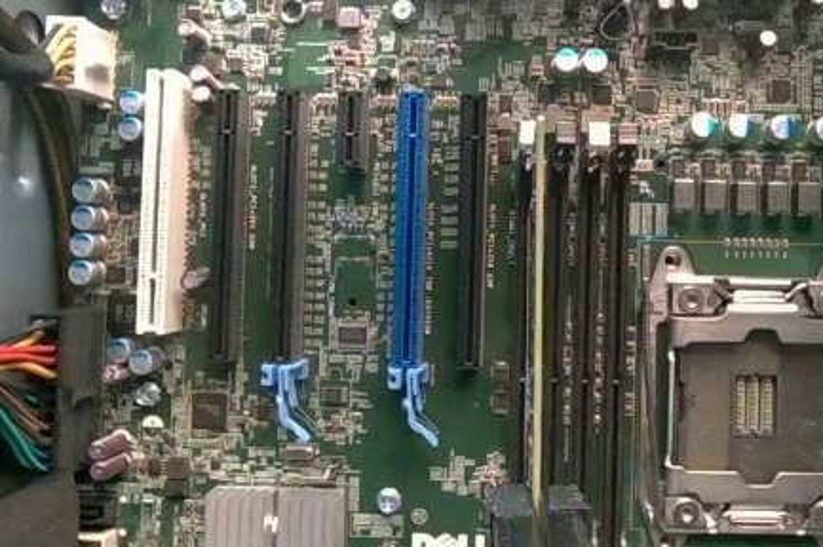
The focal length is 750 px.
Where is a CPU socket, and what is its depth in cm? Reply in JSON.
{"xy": [757, 430], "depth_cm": 24.8}
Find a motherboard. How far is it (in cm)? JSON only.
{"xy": [432, 245], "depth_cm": 25.4}
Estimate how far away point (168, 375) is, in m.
0.25
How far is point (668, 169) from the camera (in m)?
0.25
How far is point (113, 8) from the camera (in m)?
0.26
